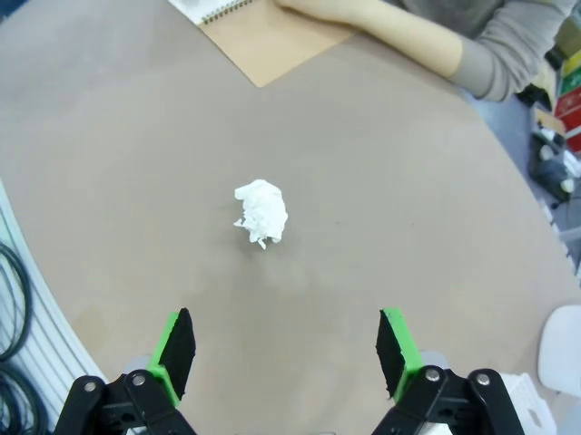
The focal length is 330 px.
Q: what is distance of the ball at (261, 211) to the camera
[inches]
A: 12 in
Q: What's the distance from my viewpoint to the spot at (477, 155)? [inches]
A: 16 in
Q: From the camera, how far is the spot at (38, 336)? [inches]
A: 17 in
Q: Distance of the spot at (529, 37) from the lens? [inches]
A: 13 in
